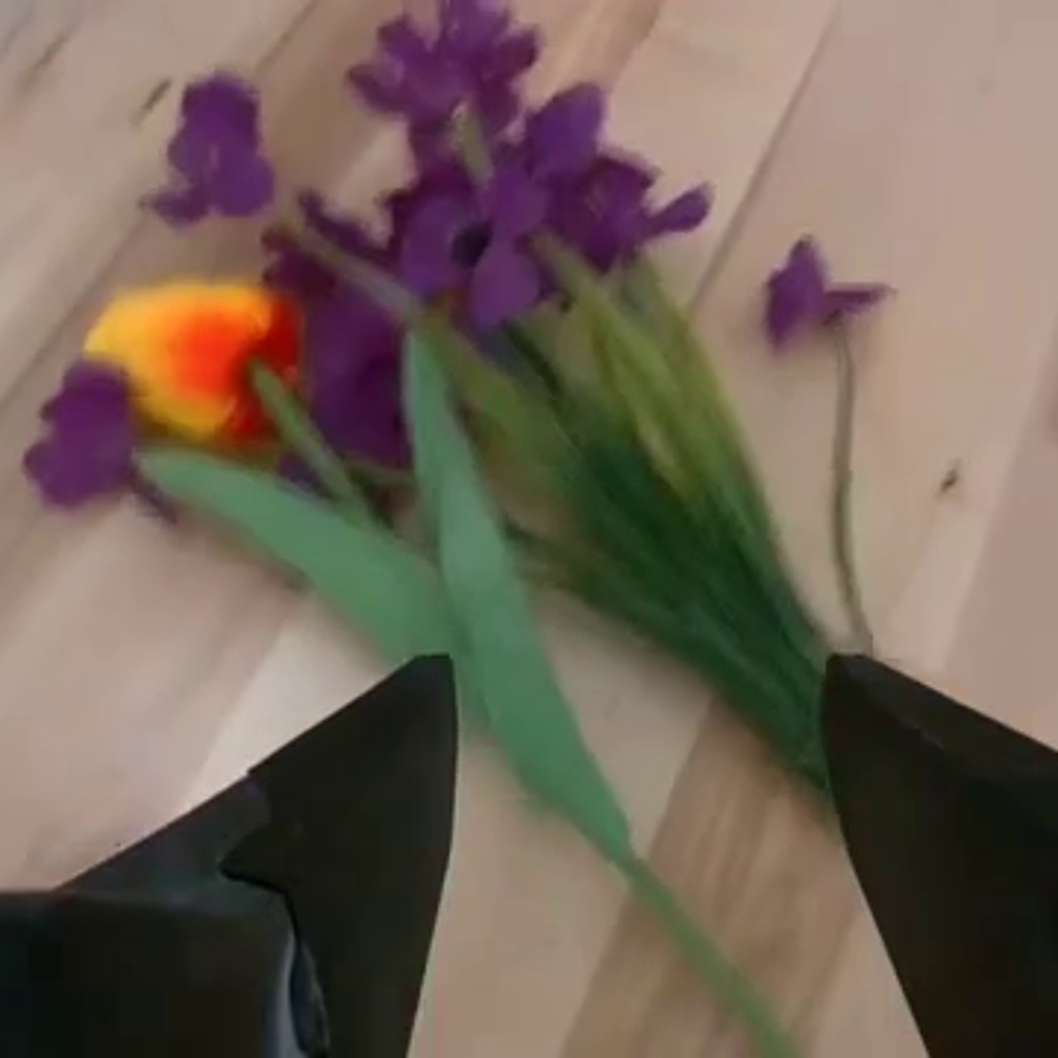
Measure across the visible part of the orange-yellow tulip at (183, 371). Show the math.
Physical span: about 3.1 cm
Edge pixels: (162, 431), (216, 281)
Apparent span = sqrt((216 - 162)^2 + (431 - 281)^2) = 159 px
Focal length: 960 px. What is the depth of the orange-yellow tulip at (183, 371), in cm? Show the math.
Depth = focal length * physical span / apparent span = 960 * 3.1 / 159 = 18.7 cm
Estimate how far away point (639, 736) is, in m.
0.202
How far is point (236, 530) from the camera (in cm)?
20.1
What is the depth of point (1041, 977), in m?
0.066
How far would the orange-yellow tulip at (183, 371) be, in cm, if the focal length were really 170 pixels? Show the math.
Depth = focal length * physical span / apparent span = 170 * 3.1 / 159 = 3.3 cm
